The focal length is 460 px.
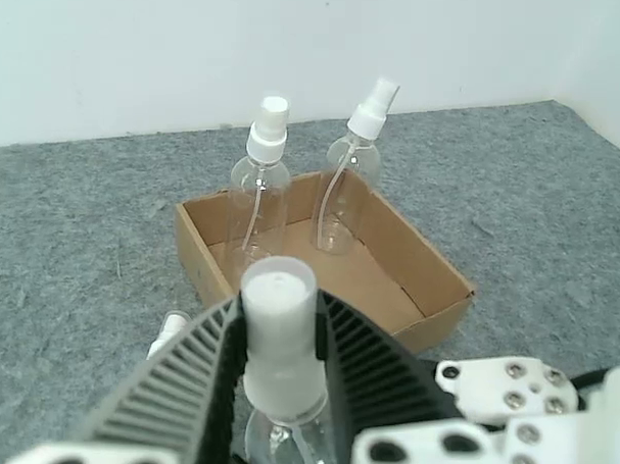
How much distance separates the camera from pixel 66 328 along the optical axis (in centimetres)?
28.3

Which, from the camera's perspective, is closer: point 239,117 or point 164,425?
point 164,425

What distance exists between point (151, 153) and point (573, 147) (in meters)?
0.488

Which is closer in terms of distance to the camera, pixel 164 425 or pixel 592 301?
pixel 164 425

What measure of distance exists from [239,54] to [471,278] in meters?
0.302

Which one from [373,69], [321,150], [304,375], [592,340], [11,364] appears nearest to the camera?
[304,375]

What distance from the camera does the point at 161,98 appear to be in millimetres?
445

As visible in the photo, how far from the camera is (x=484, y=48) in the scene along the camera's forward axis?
0.609m

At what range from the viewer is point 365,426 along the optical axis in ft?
0.256

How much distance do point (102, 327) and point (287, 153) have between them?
0.246m

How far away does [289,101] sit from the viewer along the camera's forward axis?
517 millimetres

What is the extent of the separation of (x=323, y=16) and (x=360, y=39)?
0.189 ft

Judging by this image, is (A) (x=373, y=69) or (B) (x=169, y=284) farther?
(A) (x=373, y=69)

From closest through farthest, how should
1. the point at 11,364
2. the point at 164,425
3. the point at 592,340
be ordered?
the point at 164,425
the point at 11,364
the point at 592,340

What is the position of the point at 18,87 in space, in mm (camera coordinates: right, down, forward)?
(-239, -119, 379)

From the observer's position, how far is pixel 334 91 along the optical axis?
538 mm

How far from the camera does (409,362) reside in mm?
92

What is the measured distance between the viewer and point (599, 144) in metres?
0.582

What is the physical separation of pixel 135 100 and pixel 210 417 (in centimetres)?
41.1

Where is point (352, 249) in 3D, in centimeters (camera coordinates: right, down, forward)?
(3.5, 1.4, 37.8)

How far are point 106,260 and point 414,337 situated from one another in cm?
21.7

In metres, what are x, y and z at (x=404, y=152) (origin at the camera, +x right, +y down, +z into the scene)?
(0.103, -0.086, 0.498)

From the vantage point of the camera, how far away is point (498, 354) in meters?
0.327
